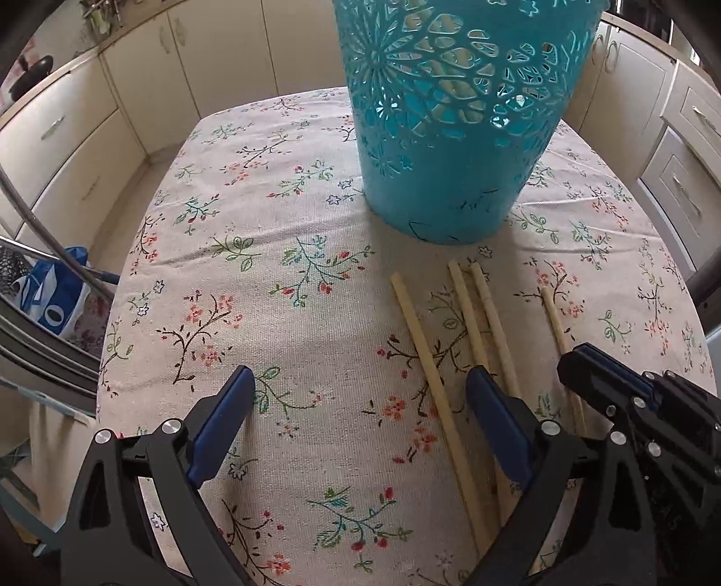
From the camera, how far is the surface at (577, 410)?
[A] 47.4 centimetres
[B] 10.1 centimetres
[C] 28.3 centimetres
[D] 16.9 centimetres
B

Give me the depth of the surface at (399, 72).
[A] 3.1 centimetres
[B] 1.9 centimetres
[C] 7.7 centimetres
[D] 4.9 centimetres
C

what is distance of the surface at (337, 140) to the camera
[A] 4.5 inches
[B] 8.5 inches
B

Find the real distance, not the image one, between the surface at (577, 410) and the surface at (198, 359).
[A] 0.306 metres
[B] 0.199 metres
B

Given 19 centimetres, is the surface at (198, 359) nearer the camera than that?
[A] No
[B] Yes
B

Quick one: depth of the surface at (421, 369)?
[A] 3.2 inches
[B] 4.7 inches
B

